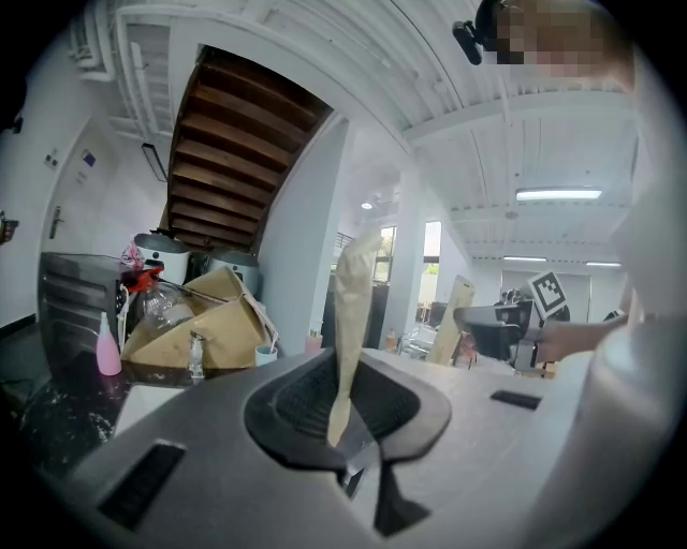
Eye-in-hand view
- How far away from the viewer does the pale blue cup seen at (265, 355) sit, in m? Just the number.
= 0.51
- When you look at this photo, can you tell me which of the two, the spot at pixel (449, 314) or the spot at pixel (276, 285), is positioned farther away from the camera that took it?
= spot at pixel (276, 285)
- Distance from the spot at pixel (449, 314) to the pale blue cup seen at (265, 355), in m? Just the number.
= 0.58
- Tell me which of the spot at pixel (453, 307) and the spot at pixel (413, 251) is more distant from the lens.
= spot at pixel (413, 251)
